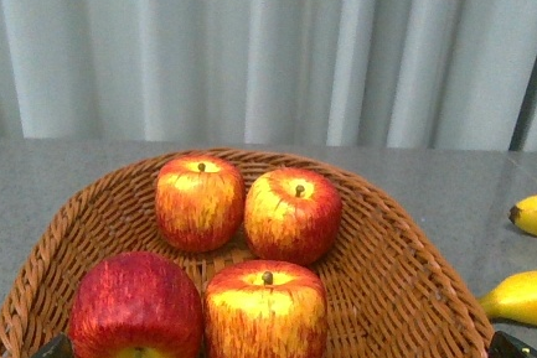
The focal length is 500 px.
### Find the distance between the red apple at 199,201 and the camera. (Unit: millimetres) No need to be exact.
I'd say 356 mm.

### Tell me the width of the red apple at 199,201 in the real world. (Unit: millimetres) No need to be exact.
Roughly 65 mm.

